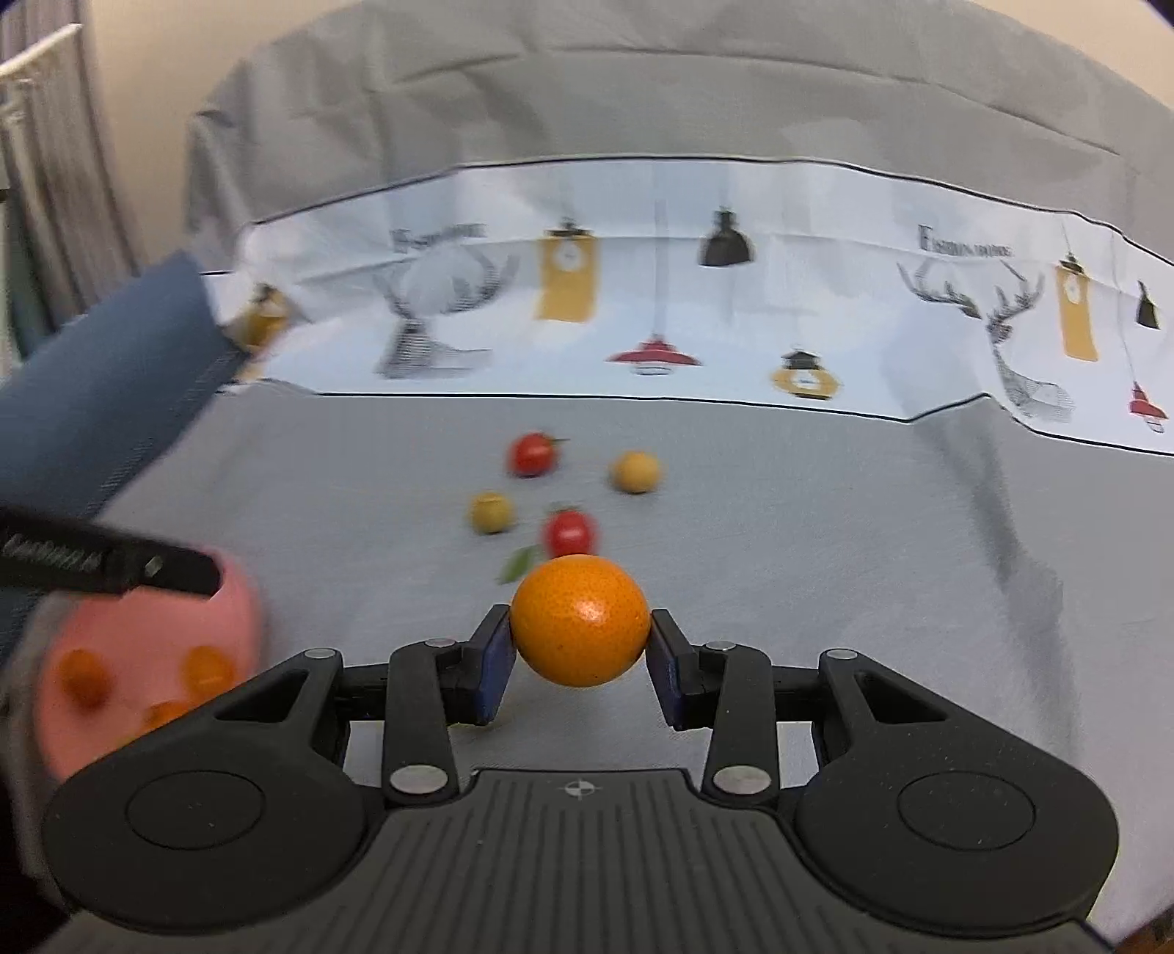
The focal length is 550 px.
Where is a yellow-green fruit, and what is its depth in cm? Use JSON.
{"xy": [491, 511], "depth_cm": 34.6}
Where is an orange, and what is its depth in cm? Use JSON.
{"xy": [580, 621], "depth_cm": 12.4}
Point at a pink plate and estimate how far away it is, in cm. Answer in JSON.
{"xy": [144, 630], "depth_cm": 28.4}
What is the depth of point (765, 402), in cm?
43.1
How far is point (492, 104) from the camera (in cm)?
47.3
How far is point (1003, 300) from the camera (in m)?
0.443
